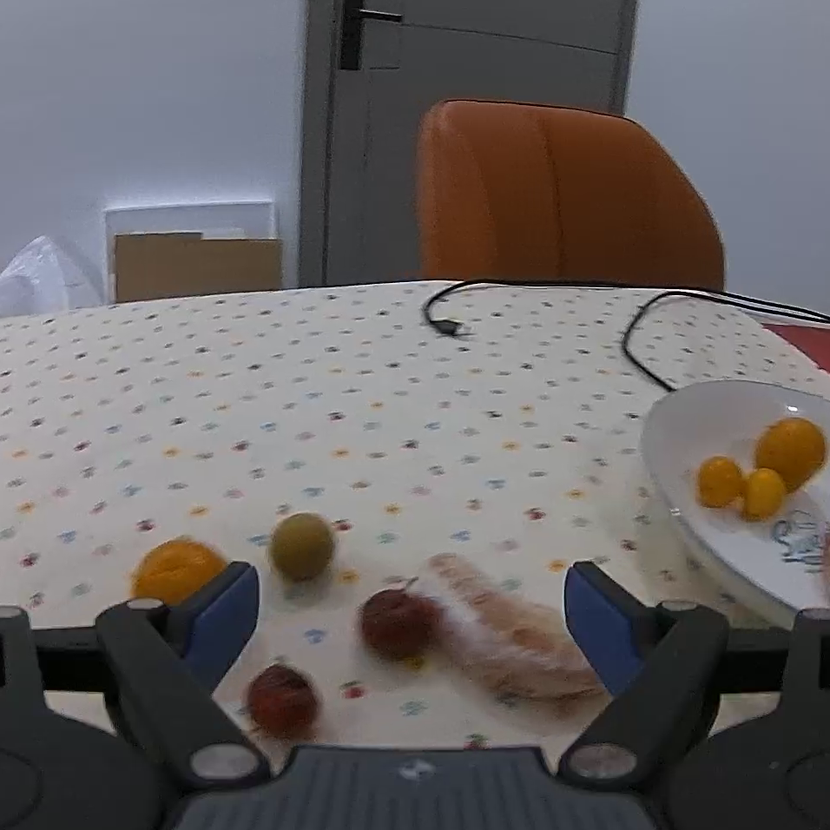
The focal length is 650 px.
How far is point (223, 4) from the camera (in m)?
1.299
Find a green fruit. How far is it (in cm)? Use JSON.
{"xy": [303, 543], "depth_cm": 24.6}
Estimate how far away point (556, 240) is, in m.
0.735
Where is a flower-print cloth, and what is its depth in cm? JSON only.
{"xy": [72, 441], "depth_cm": 31.9}
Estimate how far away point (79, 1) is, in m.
1.195
